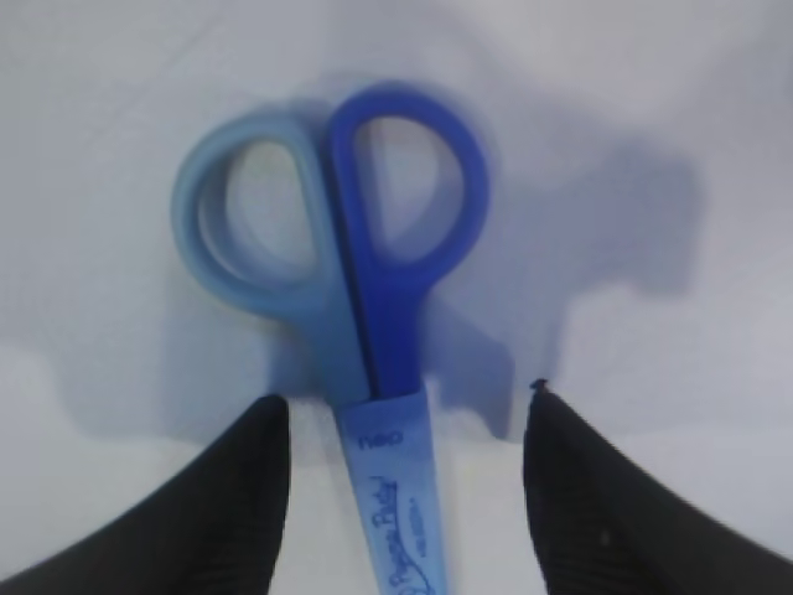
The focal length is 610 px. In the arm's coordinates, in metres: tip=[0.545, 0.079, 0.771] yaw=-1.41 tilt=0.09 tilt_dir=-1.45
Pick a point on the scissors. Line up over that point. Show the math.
Scissors: pixel (353, 310)
Going straight down, the gripper lands at: (408, 437)
Offset right in the image ≈ -0.010 m
Offset up in the image ≈ 0.027 m
Image right, in the arm's axes = (cos(yaw), sin(yaw)) = (cos(-1.41), sin(-1.41)) = (0.160, -0.987)
Image up, in the arm's axes = (-sin(yaw), cos(yaw)) = (0.987, 0.160)
Move = offset right · image right + offset up · image up = -0.010 · (0.160, -0.987) + 0.027 · (0.987, 0.160) = (0.025, 0.014) m
Target = tip + move = (0.545, 0.079) + (0.025, 0.014) = (0.570, 0.093) m
Length of the move = √(0.025² + 0.014²) = 0.029 m
Already lined up (within 0.02 m)? 0.029 ≥ 0.02, so no
